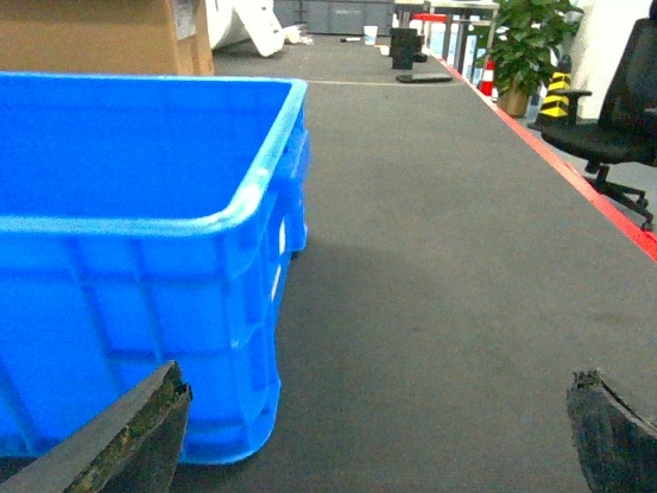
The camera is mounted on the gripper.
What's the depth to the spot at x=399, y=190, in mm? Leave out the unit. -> 709
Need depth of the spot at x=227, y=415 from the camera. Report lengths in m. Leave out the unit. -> 0.275
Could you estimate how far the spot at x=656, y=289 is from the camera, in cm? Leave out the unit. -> 48.0
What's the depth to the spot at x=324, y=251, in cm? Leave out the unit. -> 53.4
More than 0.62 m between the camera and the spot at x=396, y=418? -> No
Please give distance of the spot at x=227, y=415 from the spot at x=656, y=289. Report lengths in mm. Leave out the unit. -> 451
